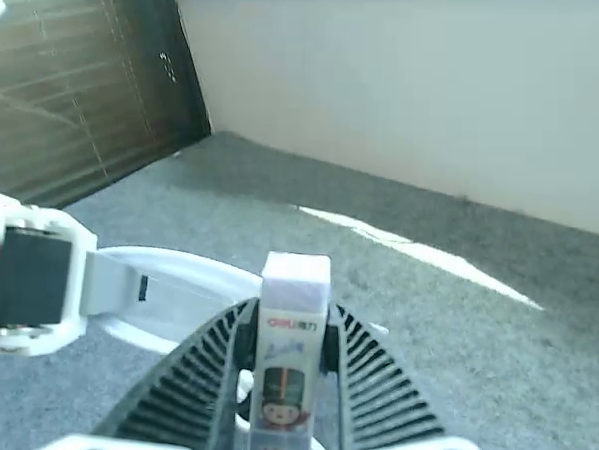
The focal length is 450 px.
The glue stick at (287, 372) is how far from the camera?
(a) 0.060 metres (b) 0.030 metres (c) 0.119 metres

(c)

Going by depth from the camera, is the spot at (165, 203) the nearer one relative to the spot at (114, 384)?
(a) No (b) Yes

(a)

How far off is the spot at (529, 174) from whoever took this picture?
(a) 0.451 metres (b) 0.296 metres

(a)

